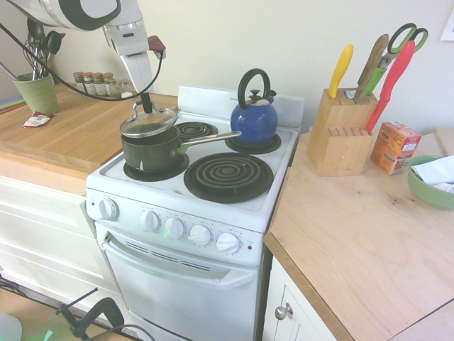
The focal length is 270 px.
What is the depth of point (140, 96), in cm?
66.9
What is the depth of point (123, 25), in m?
0.543
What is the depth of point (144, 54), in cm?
55.2
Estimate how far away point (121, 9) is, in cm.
52.5
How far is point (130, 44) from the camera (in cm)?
53.2
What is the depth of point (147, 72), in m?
0.561
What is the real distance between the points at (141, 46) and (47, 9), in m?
0.157
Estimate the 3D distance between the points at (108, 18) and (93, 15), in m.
0.032
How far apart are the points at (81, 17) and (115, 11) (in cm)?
6.6
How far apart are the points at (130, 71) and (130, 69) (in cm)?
0.3
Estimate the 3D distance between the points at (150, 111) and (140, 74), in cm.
15.9
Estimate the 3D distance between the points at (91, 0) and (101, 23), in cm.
4.1
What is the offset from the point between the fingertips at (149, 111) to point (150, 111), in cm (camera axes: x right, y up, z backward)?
0.4, 0.0, 0.9
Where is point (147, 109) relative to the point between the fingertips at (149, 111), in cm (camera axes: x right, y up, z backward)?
-0.1, 0.4, 1.7
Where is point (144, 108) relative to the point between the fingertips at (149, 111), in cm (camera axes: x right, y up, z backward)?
-0.7, 0.4, 2.2
